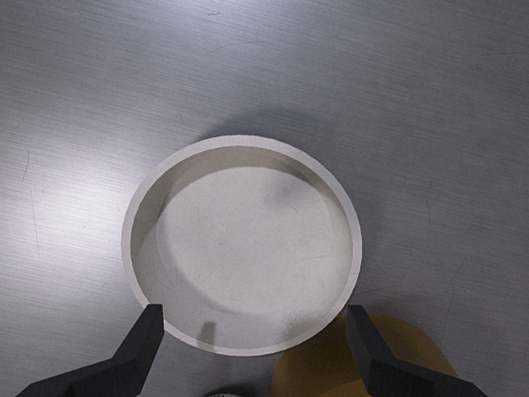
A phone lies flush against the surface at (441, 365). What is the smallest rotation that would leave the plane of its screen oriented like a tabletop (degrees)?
89°
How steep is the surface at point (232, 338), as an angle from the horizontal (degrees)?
81°
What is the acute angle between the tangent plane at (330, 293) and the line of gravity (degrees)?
13°
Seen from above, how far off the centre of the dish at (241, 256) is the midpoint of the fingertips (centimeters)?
0.8 centimetres
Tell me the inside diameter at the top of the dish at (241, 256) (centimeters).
10.8 centimetres
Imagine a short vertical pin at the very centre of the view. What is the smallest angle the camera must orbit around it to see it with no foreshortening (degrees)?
73°
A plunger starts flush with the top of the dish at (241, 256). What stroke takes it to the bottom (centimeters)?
2.0 centimetres
